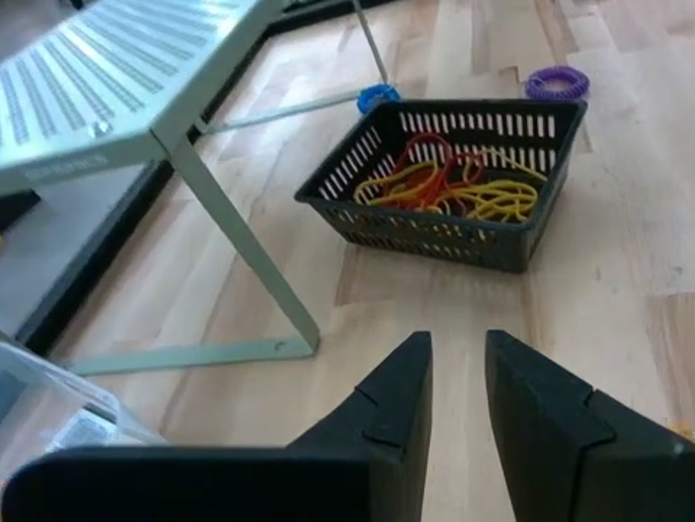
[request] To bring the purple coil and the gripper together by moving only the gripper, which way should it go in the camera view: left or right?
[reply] Right
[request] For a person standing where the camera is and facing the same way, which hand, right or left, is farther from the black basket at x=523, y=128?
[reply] Left
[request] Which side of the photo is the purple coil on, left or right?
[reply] Right
